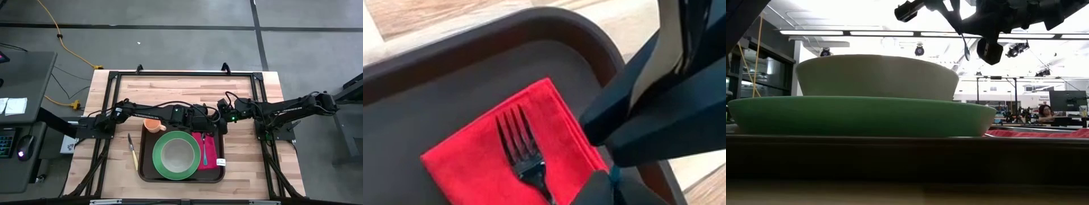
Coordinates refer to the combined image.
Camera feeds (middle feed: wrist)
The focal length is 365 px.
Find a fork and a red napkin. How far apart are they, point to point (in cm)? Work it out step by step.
Fork: at (523, 152), depth ≈ 28.5 cm
Red napkin: at (487, 176), depth ≈ 27.5 cm
Gap across the image ≈ 3.1 cm
Depth gap = 28.5 − 27.5 = 1.0 cm
Total distance = √(gap across the image² + depth gap²) = √(3.1² + 1.0²) = 3.3 cm
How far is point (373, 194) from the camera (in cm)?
25.2
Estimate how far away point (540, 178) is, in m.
0.29
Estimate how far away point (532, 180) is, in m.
0.29
